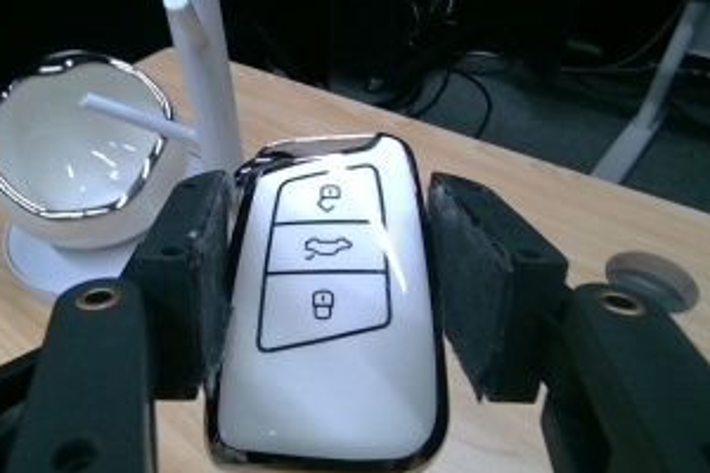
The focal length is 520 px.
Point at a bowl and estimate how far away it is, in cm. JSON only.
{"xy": [81, 169], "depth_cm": 38.3}
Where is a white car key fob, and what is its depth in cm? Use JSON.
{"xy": [325, 403], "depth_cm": 8.1}
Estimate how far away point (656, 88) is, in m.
1.32
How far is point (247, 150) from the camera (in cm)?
46.0
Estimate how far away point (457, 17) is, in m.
1.72
